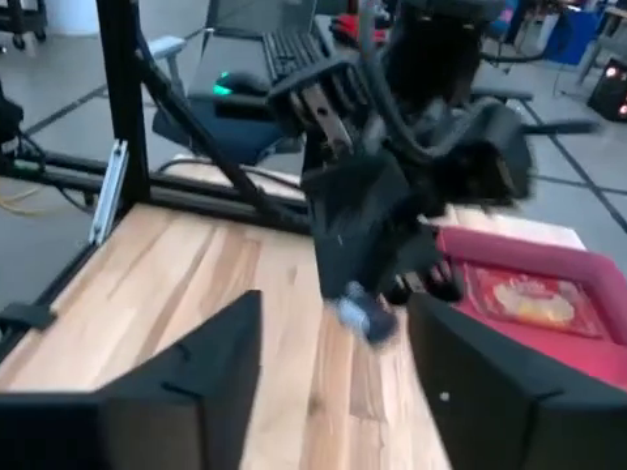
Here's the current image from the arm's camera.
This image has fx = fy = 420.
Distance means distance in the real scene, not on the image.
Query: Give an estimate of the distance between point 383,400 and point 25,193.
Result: roughly 219 centimetres
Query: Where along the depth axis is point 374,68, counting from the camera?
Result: roughly 21 centimetres
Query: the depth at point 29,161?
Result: roughly 69 centimetres
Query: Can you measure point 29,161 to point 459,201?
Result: roughly 72 centimetres
